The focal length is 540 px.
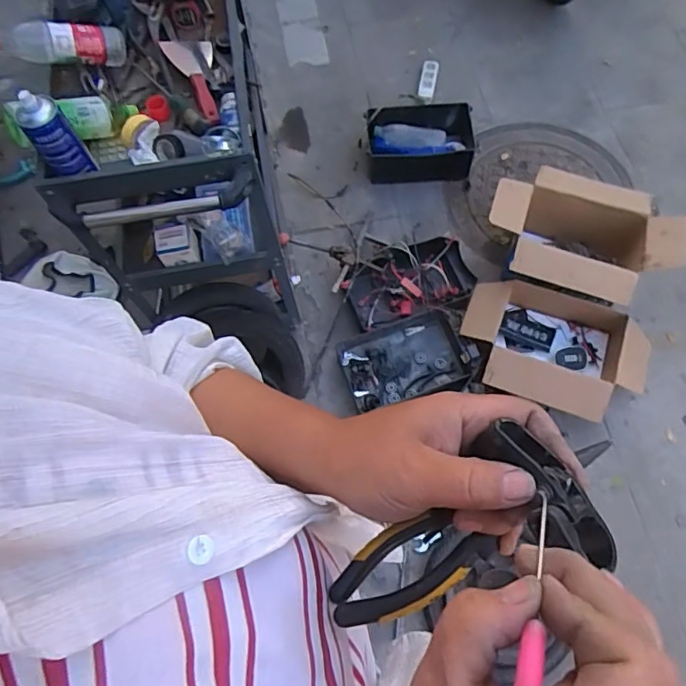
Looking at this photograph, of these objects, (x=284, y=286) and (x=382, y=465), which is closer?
(x=382, y=465)

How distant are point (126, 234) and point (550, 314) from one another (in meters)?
1.145

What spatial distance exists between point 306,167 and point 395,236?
0.401m

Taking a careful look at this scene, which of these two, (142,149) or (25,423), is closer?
(25,423)

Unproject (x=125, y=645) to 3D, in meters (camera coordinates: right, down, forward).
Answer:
(-0.084, 0.117, 0.210)

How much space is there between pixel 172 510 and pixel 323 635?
11.2cm

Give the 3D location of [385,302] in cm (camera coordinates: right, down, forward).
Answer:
(12.7, -11.9, 159.7)

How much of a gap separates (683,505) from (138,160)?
1.490 m

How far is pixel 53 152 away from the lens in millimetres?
859

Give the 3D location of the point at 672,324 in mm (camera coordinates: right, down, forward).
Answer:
(958, -53, 1557)

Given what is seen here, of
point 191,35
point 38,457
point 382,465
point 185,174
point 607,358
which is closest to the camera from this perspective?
point 38,457

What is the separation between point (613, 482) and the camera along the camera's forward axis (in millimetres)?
1424

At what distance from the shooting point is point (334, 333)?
5.243 feet

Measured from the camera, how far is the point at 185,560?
0.780 ft

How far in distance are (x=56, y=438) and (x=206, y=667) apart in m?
0.116

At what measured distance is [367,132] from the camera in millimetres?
1757

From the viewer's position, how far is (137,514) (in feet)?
0.736

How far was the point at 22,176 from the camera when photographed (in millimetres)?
1825

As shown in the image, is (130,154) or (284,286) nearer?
(130,154)

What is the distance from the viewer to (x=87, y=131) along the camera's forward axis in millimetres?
946

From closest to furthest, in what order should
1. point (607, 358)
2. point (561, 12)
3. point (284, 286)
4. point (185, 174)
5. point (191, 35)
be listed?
point (185, 174), point (191, 35), point (284, 286), point (607, 358), point (561, 12)

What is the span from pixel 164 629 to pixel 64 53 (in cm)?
106.7

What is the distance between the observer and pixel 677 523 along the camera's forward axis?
1.354m
